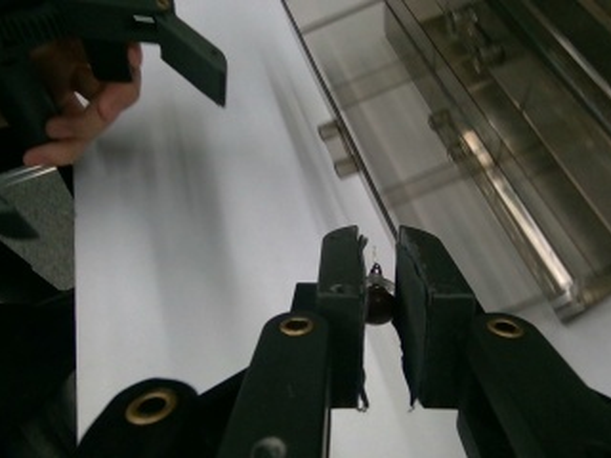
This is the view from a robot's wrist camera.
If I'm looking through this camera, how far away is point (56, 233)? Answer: Its depth is about 42.2 inches.
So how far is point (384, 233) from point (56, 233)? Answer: Looks like 41.9 inches.
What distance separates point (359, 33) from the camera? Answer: The camera is 11.8 inches from point (359, 33).
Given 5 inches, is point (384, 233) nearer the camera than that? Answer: nope
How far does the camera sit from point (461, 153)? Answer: The depth is 9.4 inches.
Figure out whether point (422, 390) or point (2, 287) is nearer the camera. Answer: Closer: point (422, 390)
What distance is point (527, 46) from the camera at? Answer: I'd say 5.8 inches.
